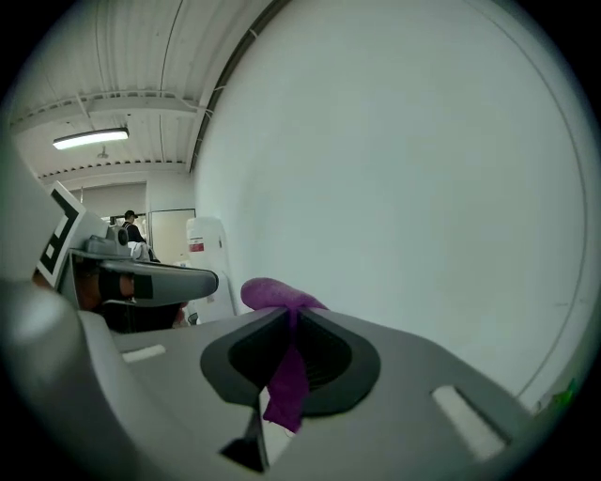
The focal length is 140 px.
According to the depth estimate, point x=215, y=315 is 39.2 inches from the camera.
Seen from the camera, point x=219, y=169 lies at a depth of 40.3 inches.
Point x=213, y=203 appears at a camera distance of 48.3 inches.
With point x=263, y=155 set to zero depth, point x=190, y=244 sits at 17.2 inches.
